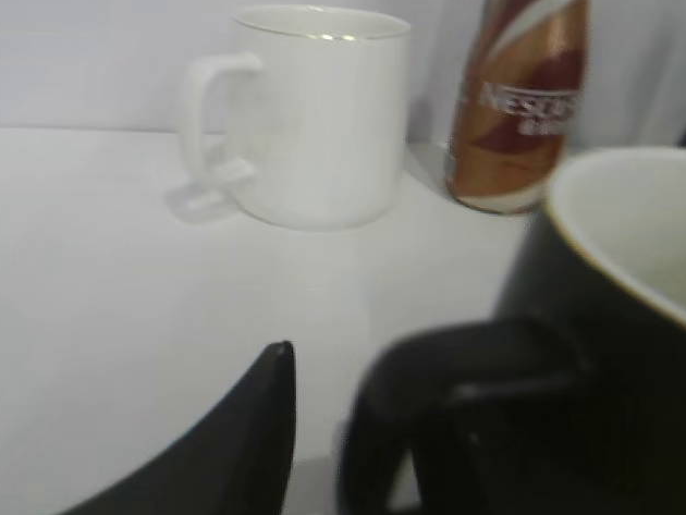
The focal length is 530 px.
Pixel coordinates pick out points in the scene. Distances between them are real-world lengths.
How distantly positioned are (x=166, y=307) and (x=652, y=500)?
15.9 cm

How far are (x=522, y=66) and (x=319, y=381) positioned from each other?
16.8 cm

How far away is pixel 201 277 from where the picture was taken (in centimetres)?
21.0

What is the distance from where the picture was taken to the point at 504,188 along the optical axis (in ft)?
0.871

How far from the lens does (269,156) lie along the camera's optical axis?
0.233 m

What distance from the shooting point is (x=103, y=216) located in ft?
0.807

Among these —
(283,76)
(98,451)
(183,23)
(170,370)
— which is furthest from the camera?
(183,23)

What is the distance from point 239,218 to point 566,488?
20.5cm

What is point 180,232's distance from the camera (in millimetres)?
239

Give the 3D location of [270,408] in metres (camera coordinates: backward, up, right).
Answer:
(-0.090, -0.025, -0.012)

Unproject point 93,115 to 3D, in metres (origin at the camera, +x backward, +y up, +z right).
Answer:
(-0.336, 0.089, -0.157)

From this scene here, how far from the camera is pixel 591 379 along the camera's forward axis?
0.079 m

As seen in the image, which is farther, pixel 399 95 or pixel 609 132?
pixel 609 132

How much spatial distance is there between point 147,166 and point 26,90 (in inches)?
3.96

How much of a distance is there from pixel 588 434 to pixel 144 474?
0.207ft

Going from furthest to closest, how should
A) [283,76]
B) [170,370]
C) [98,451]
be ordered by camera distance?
1. [283,76]
2. [170,370]
3. [98,451]

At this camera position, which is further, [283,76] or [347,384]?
[283,76]

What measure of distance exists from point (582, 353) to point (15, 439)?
0.141 m

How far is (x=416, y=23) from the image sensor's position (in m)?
0.327

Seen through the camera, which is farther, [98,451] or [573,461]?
[98,451]

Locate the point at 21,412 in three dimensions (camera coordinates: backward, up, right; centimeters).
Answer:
(-15.1, -4.3, -8.9)

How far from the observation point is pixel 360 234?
0.815 ft

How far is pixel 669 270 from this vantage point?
0.122 meters
